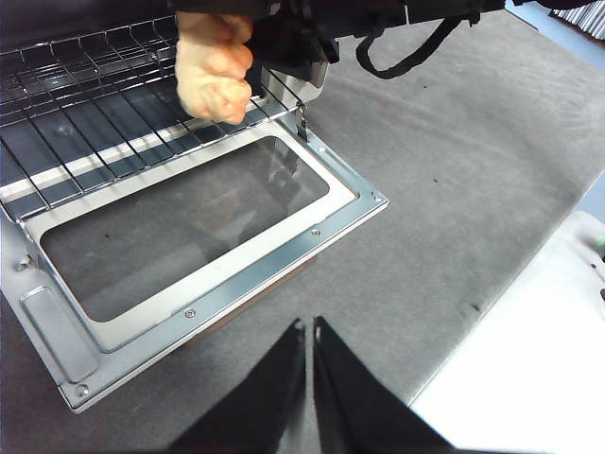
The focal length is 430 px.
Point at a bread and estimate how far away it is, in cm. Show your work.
Location: (213, 66)
Edge pixels: (175, 67), (249, 68)
Size in the image = √((249 − 175)² + (68 − 67)²) = 74 px
True size ≈ 4.9 cm
Depth = focal length × true size ÷ size in the image = 430 × 4.9 ÷ 74 = 28.5 cm
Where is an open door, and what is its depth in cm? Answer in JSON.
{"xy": [199, 237], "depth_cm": 38.1}
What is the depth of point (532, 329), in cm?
40.2
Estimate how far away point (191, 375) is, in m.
0.311
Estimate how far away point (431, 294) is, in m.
0.401
